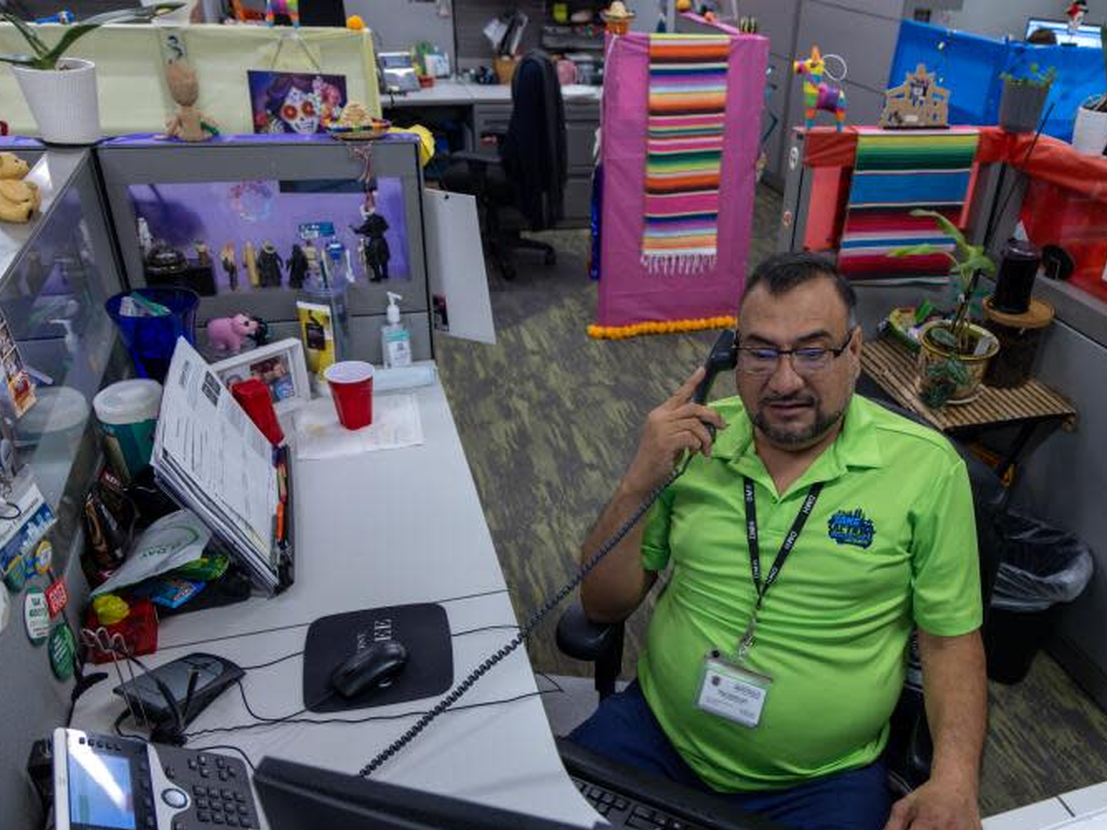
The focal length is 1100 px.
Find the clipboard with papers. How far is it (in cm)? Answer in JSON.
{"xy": [224, 471], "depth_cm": 143.1}
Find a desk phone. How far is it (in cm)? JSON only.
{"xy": [151, 801], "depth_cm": 108.9}
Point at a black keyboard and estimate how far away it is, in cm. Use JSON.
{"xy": [688, 814], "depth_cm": 128.5}
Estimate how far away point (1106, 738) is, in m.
2.138
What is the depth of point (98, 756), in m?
1.075
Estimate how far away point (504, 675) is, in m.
1.361
